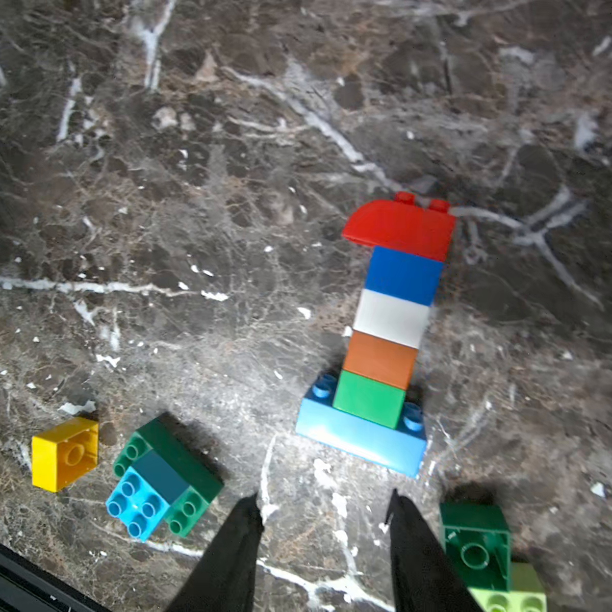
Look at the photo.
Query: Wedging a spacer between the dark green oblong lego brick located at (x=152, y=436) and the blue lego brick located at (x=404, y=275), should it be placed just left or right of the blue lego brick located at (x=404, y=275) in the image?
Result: left
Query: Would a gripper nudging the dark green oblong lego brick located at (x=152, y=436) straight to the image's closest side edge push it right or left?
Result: left
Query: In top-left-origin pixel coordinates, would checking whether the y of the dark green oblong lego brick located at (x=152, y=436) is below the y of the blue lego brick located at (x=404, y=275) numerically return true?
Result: no
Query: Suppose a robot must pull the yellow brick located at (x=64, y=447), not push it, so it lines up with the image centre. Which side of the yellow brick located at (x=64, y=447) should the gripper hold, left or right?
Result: right
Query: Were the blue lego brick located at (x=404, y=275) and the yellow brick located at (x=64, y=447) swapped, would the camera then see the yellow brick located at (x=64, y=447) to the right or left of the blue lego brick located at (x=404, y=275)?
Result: right
